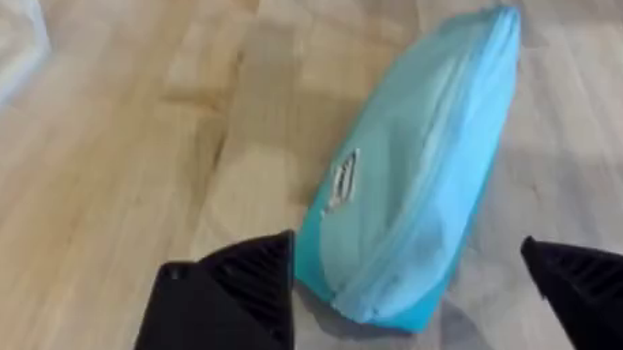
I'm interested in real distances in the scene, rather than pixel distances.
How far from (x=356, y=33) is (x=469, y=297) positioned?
0.227 meters

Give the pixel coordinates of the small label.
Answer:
(341,179)

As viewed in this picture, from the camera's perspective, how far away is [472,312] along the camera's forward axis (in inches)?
10.33

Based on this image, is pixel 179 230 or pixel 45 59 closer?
pixel 179 230

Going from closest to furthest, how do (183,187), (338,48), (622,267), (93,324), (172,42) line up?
(622,267) < (93,324) < (183,187) < (172,42) < (338,48)

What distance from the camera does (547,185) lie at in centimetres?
33.2

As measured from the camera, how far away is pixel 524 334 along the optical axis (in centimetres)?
26.0

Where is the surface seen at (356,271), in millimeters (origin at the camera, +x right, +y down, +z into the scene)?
(18, 39, 200)

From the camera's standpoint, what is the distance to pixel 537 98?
0.389 meters

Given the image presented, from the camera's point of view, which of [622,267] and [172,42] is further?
[172,42]

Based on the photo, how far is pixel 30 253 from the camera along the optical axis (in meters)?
0.238

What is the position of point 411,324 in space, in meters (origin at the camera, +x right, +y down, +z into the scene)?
(0.046, 0.070, 0.228)

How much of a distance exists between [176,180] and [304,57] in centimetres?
14.5

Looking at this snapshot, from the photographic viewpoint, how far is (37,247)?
24.1 centimetres

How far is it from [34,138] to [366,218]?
0.198 m

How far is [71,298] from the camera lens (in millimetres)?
227

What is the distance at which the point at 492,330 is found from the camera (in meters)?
0.258
